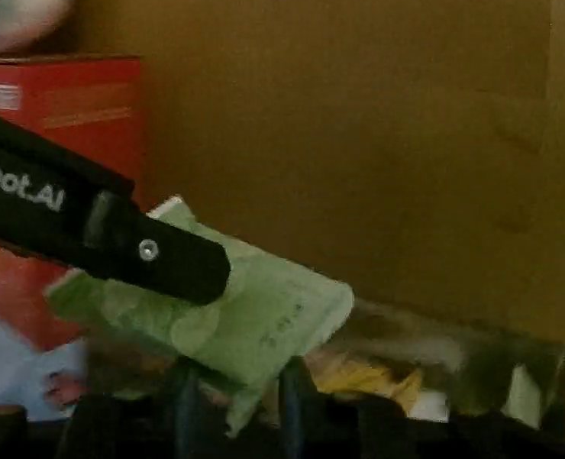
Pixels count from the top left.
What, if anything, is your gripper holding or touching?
It appears to be holding a pale green, wrapper-like item.
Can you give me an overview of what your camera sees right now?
A black arm with white lettering reaches in from the left, in front of a pale green, wrapper-like item. A large brown cardboard surface fills most of the background, with a red box at the left. Along the bottom are dark gripper parts and some blurry items, including something yellow.
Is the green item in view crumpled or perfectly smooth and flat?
Somewhat crumpled
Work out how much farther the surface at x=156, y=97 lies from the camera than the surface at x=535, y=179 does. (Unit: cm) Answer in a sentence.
The depth gap between the surface at x=535, y=179 and the farther surface at x=156, y=97 is 11.1cm.
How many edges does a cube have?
Twelve
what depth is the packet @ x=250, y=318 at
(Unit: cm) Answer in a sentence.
The camera sees the packet @ x=250, y=318 at a depth of 14.5cm.
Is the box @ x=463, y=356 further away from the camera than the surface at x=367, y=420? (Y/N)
Y
